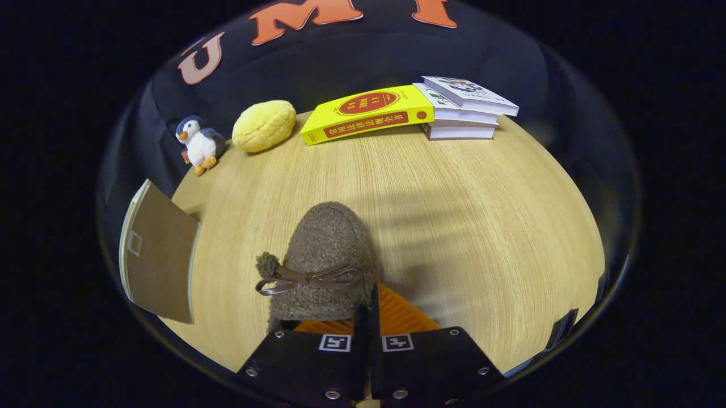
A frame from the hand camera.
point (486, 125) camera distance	278 mm
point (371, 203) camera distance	249 mm
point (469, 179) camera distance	250 mm
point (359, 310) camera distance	105 mm
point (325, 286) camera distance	115 mm
